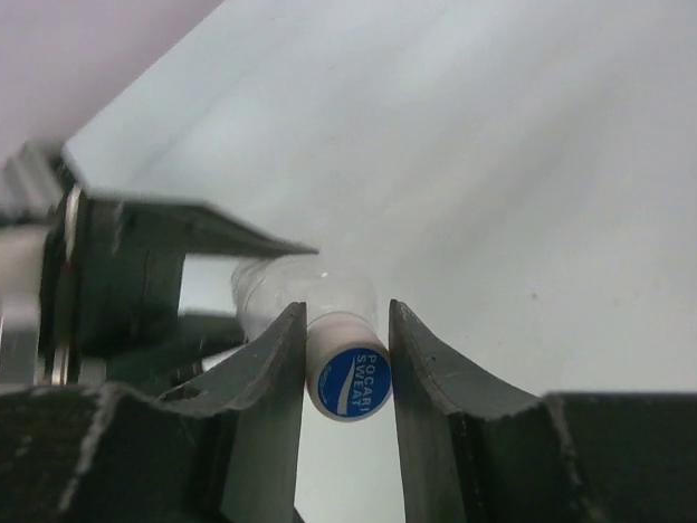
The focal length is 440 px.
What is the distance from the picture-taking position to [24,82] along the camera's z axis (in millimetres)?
571

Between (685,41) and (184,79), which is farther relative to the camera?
(184,79)

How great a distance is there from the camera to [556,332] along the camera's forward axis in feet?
1.088

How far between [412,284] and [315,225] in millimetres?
117

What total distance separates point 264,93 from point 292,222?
192mm

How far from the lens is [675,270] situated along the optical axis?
0.323 metres

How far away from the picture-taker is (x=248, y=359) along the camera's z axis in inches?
3.71

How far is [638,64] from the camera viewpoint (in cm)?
39.9

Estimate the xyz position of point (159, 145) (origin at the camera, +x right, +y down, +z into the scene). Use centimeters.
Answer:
(-23.9, -14.6, 55.0)

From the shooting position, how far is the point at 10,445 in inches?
1.27

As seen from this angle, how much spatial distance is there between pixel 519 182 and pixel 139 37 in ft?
1.855

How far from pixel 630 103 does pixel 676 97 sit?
35mm

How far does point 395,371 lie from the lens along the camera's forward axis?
13.0 cm

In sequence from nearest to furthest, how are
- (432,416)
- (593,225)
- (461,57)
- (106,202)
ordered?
(432,416)
(106,202)
(593,225)
(461,57)

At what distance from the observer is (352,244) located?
0.414 meters

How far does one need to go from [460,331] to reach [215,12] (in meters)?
0.577

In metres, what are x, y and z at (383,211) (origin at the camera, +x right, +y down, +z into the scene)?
(0.034, -0.047, 0.418)

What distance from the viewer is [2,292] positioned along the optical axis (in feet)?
0.409

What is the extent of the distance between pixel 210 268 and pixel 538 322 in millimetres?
314

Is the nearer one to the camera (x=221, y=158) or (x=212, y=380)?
(x=212, y=380)

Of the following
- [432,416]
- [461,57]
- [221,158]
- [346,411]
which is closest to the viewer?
[432,416]

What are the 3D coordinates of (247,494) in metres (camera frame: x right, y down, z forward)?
(-0.016, 0.038, 0.070)

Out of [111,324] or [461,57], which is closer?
[111,324]
